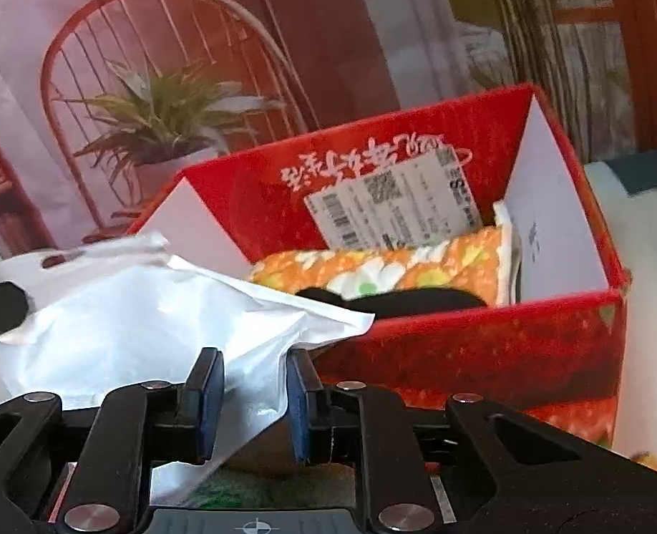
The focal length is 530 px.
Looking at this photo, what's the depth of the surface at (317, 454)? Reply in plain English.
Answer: Close to 9.7 cm.
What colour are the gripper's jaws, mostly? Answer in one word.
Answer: Black
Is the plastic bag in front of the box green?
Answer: No, it's white.
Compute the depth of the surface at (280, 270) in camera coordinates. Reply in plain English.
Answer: Approximately 38.7 cm.
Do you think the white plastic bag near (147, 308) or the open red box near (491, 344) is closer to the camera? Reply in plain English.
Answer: It's the white plastic bag.
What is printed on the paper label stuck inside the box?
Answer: Barcodes and small black text
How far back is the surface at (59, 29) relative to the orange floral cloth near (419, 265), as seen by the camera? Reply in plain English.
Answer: About 28.8 cm further away.
